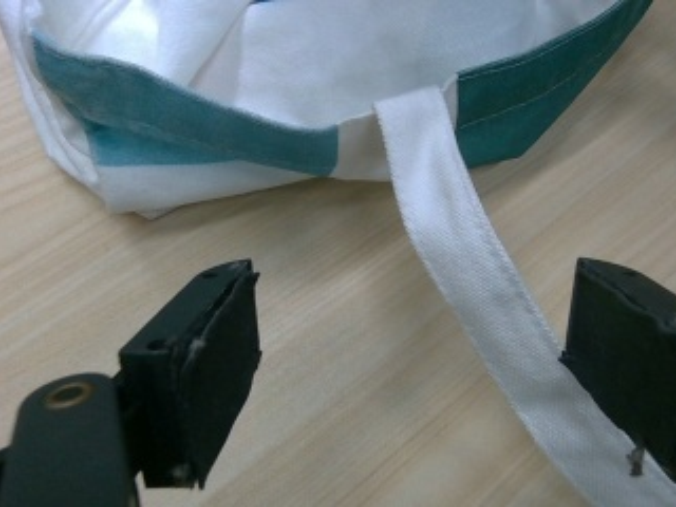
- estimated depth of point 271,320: 0.174 metres
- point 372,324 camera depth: 0.173 metres
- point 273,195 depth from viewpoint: 0.200 metres
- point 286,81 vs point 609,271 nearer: Point 609,271
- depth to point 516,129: 0.179 metres
